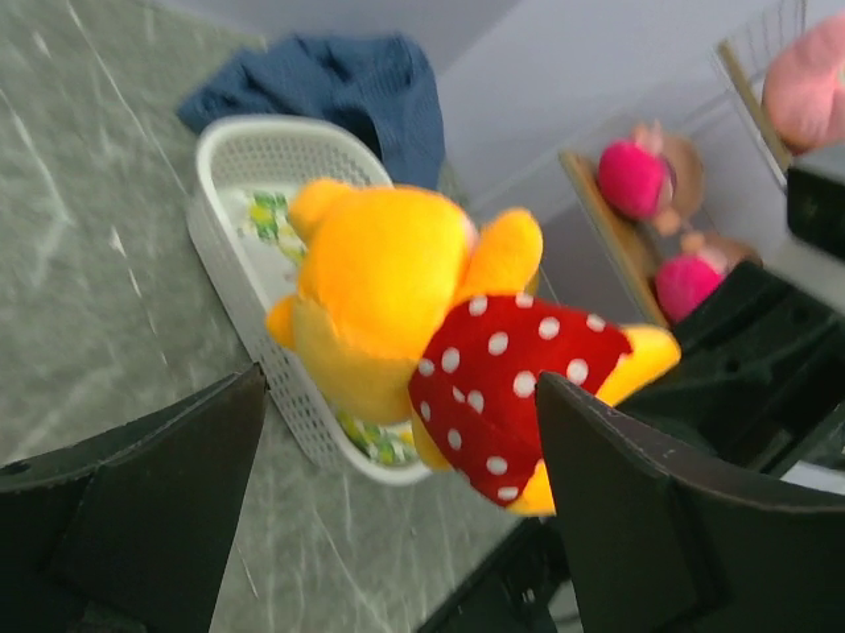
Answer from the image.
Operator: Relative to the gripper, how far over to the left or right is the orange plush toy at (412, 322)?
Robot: Best guess: 0.2 centimeters right.
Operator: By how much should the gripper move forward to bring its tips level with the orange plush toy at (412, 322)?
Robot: Around 5.2 centimeters to go.
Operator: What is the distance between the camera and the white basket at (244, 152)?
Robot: The camera is 48.0 centimeters from the white basket at (244, 152).
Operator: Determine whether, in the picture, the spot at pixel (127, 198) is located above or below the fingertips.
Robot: The spot at pixel (127, 198) appears above the fingertips in the picture.
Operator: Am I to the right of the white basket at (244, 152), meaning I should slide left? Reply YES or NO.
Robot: YES
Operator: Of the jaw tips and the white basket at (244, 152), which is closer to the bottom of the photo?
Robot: The jaw tips are closer to the bottom edge than the white basket at (244, 152).
